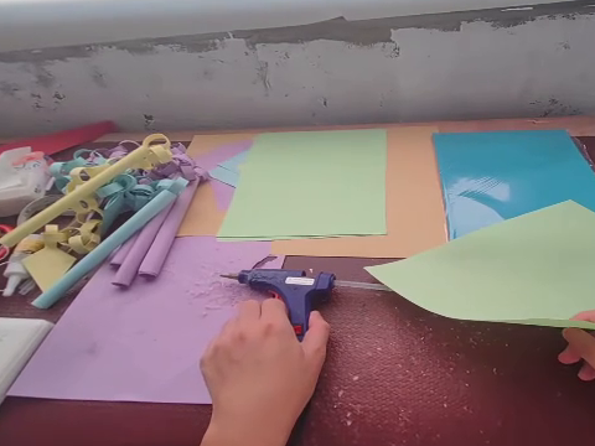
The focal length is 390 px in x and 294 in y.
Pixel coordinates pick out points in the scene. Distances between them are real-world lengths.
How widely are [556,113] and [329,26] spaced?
437 mm

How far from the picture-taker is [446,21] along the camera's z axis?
1.779 feet

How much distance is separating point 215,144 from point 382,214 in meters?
0.363

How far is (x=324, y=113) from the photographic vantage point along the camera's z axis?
2.411 ft

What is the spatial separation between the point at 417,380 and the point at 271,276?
0.628ft

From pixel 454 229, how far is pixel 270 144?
36.6 cm

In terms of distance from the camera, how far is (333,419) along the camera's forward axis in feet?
1.052

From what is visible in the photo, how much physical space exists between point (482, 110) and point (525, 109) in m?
0.076

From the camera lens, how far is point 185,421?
1.195ft

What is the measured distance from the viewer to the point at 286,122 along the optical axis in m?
0.769

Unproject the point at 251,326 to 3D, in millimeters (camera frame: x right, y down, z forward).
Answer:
(-34, 111, 329)

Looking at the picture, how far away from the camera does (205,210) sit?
563 mm

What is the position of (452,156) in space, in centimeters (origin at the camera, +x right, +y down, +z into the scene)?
(22.8, -13.0, 54.3)

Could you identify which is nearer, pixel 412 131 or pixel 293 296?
pixel 293 296

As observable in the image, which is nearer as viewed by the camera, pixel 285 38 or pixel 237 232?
pixel 237 232

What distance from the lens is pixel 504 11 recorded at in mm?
514

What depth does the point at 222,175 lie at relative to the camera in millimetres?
613

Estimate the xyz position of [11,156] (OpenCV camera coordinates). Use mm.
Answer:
(-398, -126, 643)

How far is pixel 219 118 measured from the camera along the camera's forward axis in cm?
79.5

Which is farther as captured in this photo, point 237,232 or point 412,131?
point 412,131

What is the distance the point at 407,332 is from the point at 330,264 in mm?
128
